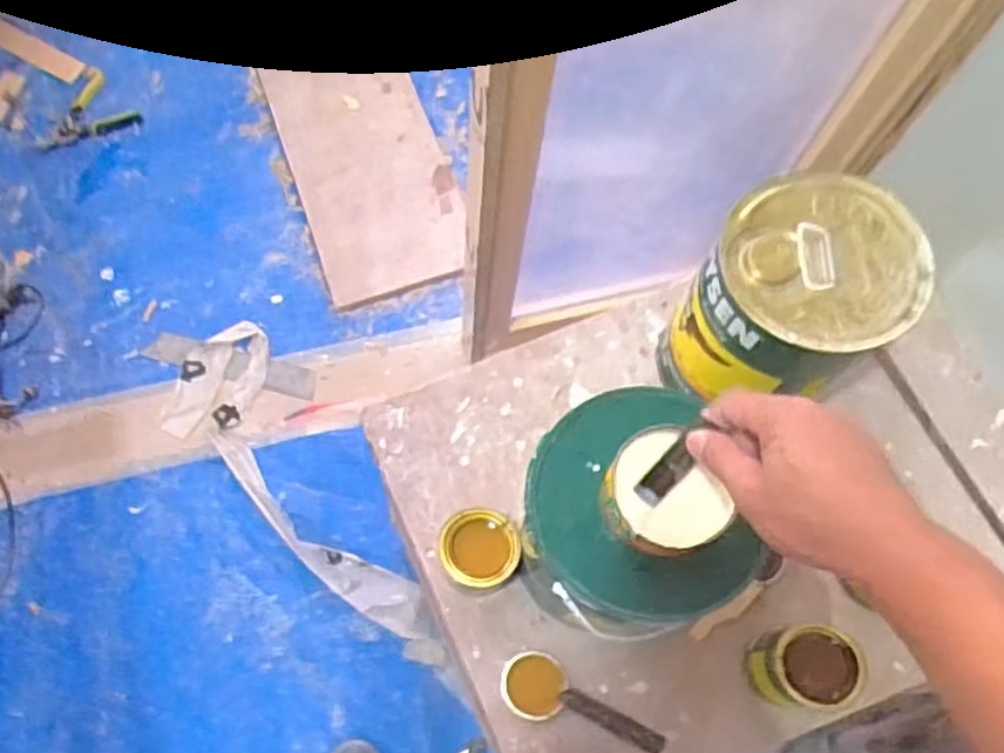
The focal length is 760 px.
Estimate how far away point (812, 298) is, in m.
0.610
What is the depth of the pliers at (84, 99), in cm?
161.7
